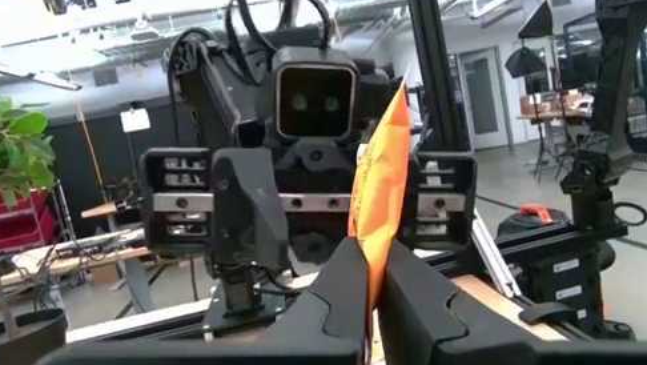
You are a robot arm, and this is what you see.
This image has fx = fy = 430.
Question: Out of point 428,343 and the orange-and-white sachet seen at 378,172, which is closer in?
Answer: point 428,343

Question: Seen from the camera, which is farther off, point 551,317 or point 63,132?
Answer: point 63,132

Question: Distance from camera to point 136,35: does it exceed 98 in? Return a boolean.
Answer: true

